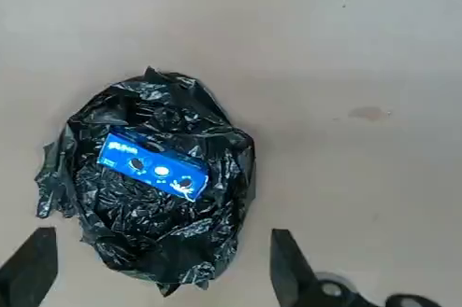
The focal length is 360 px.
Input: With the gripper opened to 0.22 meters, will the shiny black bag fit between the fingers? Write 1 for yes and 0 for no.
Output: 0
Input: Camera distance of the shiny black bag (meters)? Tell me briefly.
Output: It's roughly 0.667 meters from the lens.
